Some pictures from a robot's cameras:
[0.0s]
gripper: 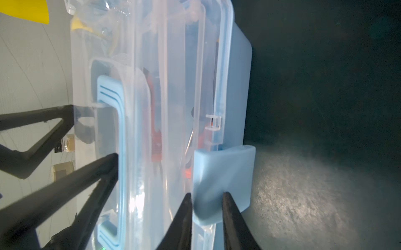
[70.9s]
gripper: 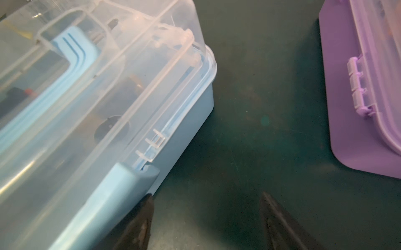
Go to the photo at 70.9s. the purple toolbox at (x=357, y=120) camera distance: 12 centimetres
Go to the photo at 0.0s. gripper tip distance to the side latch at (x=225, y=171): 3 centimetres
